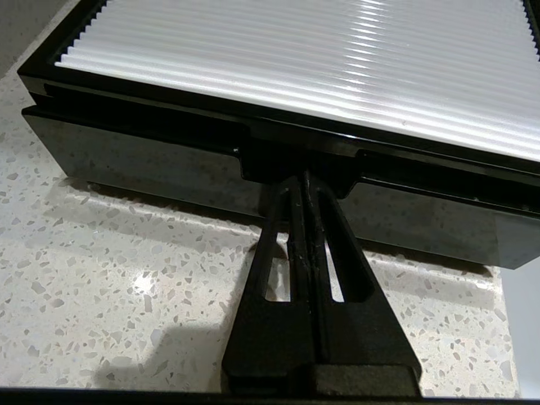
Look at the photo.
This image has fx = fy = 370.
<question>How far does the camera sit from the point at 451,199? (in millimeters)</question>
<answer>About 133 mm.</answer>
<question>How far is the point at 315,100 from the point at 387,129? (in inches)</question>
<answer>About 1.1 in.</answer>
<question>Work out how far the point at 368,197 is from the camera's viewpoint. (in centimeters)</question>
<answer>About 14.2 cm.</answer>
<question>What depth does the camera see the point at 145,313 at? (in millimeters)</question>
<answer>About 155 mm.</answer>
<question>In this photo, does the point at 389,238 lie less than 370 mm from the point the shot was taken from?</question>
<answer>Yes.</answer>
